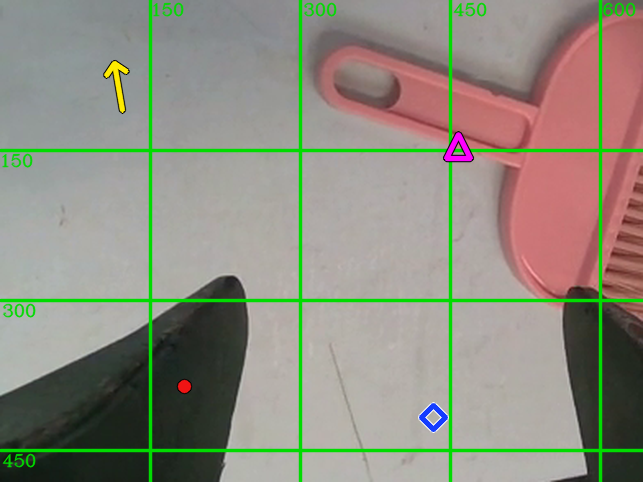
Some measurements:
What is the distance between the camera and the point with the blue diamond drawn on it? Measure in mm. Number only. 274
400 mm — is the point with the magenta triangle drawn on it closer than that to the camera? Yes
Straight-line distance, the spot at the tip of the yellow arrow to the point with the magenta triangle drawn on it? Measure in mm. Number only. 113
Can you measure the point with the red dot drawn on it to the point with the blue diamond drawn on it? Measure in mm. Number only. 177
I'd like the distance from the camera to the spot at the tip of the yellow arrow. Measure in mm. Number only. 209
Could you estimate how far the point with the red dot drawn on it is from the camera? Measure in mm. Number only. 116
